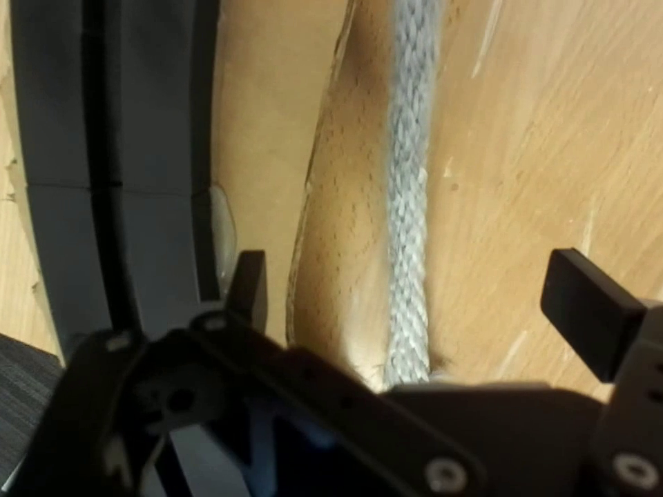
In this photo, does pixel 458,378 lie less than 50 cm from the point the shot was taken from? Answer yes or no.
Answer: yes
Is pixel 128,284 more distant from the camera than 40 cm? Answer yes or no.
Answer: no
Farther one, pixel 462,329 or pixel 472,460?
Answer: pixel 462,329
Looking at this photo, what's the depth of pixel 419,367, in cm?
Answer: about 27.0 cm
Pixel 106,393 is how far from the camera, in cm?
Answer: about 8.9 cm
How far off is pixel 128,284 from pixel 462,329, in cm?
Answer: about 16.3 cm
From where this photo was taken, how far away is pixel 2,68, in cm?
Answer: about 26.1 cm
